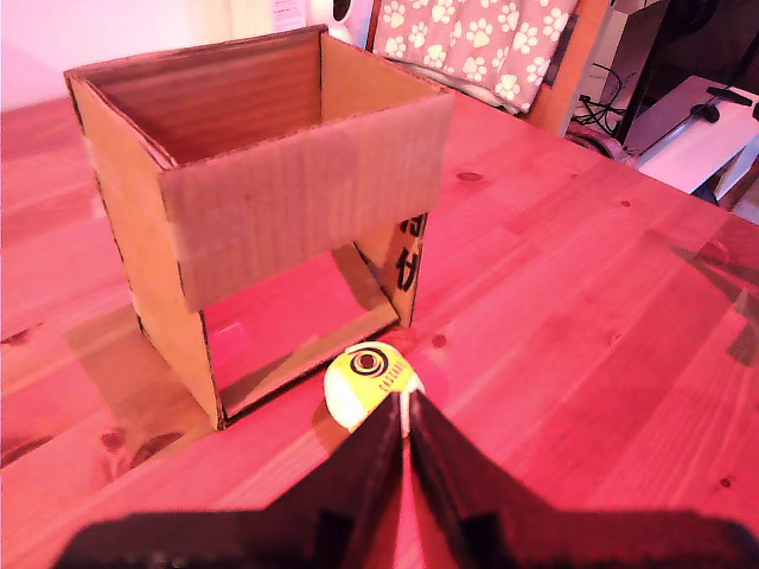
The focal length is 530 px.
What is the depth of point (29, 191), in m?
0.468
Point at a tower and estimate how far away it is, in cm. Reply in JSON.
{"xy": [303, 200], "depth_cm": 24.7}
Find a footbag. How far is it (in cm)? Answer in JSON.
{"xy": [367, 382], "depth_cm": 28.6}
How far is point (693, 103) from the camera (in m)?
1.572
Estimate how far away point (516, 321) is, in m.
0.396
